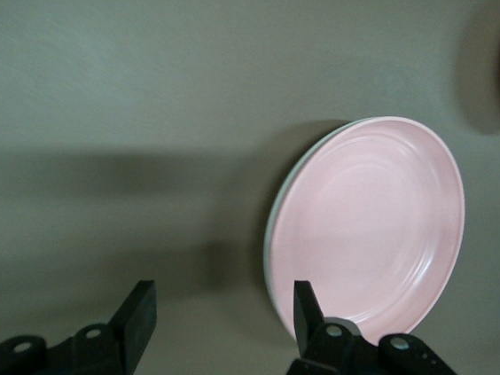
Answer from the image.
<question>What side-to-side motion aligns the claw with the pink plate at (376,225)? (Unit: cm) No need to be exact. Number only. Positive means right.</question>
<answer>12</answer>
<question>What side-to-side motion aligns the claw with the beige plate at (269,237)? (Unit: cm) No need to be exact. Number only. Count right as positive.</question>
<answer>3</answer>
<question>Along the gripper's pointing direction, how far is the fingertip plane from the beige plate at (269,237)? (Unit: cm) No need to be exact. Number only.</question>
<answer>9</answer>
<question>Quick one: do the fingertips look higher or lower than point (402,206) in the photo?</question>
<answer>lower</answer>
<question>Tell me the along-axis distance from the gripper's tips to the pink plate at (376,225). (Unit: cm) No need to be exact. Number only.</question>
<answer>13</answer>
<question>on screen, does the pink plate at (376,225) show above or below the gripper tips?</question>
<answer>above</answer>
